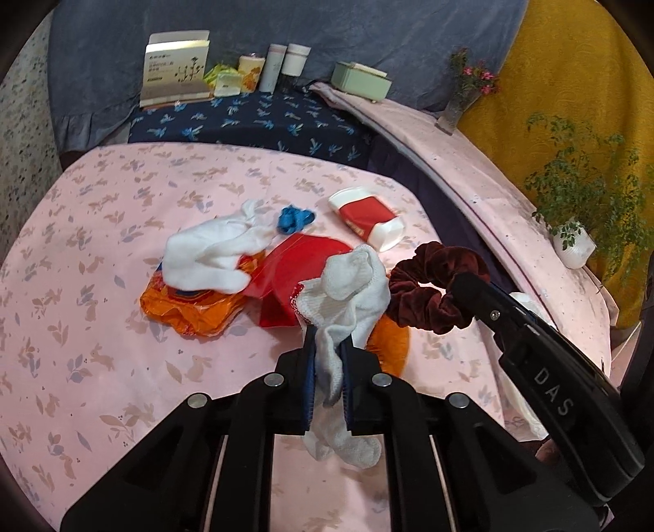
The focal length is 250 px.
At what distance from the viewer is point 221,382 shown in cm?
16.9

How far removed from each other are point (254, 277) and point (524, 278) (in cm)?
48.8

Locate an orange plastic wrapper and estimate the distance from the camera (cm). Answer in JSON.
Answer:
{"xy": [191, 307], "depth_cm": 17.2}

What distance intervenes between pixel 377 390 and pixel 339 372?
2.8 cm

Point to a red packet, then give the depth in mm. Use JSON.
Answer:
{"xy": [294, 269], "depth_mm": 193}

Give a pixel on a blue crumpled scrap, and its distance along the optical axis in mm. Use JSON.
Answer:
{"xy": [294, 218], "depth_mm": 276}

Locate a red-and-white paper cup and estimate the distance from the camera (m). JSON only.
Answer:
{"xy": [368, 216], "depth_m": 0.296}

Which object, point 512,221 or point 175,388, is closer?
point 175,388

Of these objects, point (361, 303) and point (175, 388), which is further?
point (175, 388)

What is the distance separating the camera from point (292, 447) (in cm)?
15.3

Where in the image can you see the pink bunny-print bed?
[122, 368]

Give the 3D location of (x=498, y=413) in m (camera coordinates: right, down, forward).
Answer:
(0.205, 0.177, 0.210)

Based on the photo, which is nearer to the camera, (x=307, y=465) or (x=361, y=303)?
(x=361, y=303)

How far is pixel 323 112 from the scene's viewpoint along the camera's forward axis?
2.390 ft

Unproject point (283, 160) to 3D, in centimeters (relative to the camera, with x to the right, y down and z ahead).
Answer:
(-7.4, -17.3, 38.3)

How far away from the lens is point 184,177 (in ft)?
0.95

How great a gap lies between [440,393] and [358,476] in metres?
0.12

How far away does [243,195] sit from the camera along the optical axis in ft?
0.99

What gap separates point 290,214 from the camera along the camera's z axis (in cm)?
27.9

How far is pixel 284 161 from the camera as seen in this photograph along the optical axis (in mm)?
381

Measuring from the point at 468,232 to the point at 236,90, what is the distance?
816mm

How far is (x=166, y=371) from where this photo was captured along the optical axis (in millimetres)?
156

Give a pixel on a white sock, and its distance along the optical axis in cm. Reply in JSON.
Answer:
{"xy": [351, 286], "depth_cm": 12.4}
